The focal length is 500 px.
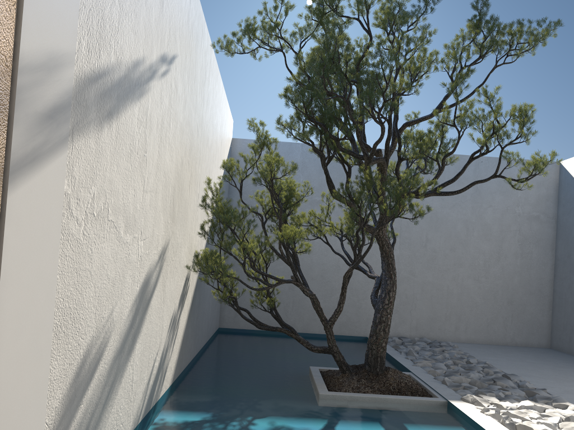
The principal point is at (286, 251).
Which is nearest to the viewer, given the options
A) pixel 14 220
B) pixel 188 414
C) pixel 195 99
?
pixel 14 220

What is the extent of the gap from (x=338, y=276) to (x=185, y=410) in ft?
13.7

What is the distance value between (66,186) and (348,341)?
18.6 ft

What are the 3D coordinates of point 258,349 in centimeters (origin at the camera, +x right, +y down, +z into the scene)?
(-34, 116, 586)

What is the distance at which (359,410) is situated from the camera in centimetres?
361

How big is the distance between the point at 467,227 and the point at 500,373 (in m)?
2.80

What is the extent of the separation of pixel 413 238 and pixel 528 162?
393 centimetres

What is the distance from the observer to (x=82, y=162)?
179 cm

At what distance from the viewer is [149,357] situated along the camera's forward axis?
3.03 metres

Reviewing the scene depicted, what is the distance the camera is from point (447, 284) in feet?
23.7

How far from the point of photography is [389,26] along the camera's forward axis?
3.93 metres

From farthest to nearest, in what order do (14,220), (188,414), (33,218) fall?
(188,414) > (33,218) > (14,220)

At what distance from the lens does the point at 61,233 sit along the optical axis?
166 cm

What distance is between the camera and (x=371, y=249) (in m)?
7.22

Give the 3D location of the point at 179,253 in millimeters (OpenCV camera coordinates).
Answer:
(-814, 23, 3738)

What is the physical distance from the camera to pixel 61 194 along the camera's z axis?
162 cm

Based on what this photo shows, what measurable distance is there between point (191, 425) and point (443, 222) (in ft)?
17.5

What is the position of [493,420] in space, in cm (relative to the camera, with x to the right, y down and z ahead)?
(141, 116, 339)

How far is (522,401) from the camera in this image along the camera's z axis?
3.81 meters

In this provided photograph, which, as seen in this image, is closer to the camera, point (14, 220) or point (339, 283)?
point (14, 220)

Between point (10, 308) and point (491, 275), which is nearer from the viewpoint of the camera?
point (10, 308)

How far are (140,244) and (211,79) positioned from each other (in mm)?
2667

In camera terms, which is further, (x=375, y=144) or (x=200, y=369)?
(x=200, y=369)
